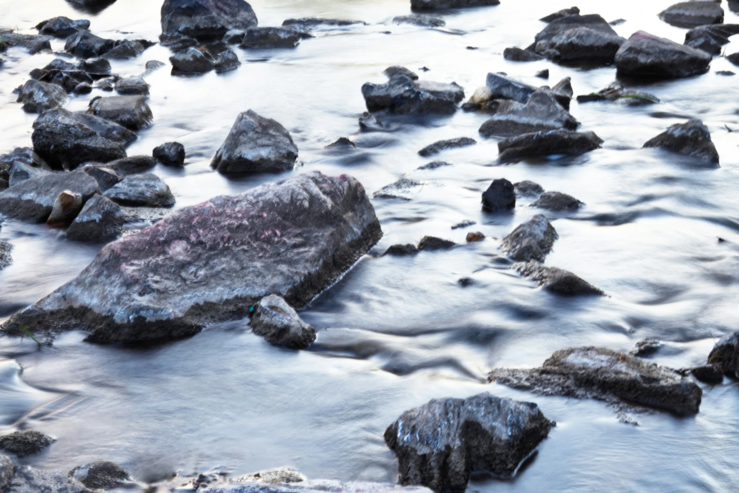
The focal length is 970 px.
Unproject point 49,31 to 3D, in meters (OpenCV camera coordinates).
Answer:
(-4.38, -2.94, 13.22)

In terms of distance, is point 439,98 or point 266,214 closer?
point 266,214

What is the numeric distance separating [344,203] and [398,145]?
2330 millimetres

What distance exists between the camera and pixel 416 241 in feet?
18.7

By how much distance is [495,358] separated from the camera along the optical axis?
4.33m

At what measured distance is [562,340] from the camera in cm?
442

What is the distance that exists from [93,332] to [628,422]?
98.7 inches

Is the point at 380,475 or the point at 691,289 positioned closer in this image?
the point at 380,475

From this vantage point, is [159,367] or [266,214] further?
[266,214]

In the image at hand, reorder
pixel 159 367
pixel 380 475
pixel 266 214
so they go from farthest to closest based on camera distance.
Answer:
1. pixel 266 214
2. pixel 159 367
3. pixel 380 475

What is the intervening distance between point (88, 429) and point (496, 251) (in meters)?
2.56

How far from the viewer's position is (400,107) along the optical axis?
8.57 meters

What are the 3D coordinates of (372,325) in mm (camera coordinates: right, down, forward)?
(16, 387, 4690)

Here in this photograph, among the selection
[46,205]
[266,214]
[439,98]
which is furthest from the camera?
[439,98]

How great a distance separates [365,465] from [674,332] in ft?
5.74

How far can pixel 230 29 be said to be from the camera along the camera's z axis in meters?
12.8

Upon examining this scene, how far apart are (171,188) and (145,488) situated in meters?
3.80

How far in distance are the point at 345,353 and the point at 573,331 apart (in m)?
1.06

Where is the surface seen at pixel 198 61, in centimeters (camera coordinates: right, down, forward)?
(-188, -204, 1065)

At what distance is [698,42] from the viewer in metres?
10.3

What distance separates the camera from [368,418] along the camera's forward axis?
3.85 m

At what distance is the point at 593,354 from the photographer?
13.0 feet

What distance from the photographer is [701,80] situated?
367 inches
